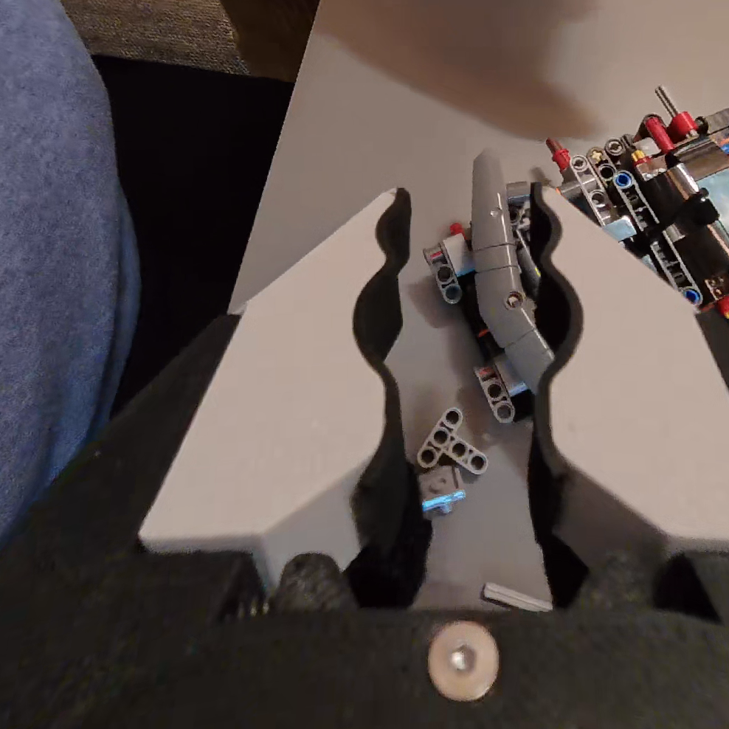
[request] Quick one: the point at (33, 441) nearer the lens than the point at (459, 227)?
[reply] No.
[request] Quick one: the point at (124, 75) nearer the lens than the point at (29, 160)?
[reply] No.
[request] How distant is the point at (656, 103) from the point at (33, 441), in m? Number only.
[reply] 0.30
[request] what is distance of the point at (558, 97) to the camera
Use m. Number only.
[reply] 0.24
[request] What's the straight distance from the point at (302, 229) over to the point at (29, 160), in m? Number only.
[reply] 0.11
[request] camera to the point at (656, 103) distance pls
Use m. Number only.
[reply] 0.23
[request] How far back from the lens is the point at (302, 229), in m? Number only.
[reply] 0.25
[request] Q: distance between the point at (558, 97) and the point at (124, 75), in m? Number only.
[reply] 0.29
